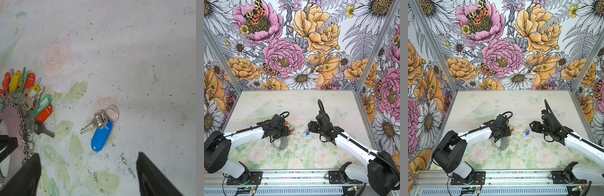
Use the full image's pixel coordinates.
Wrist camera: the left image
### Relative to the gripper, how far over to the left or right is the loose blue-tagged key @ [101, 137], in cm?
Right 2.2 cm.

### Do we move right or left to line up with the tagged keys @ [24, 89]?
Left.

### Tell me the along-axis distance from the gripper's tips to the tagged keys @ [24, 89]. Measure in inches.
7.9 in.

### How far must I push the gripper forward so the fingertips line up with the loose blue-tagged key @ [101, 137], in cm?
8.5 cm.

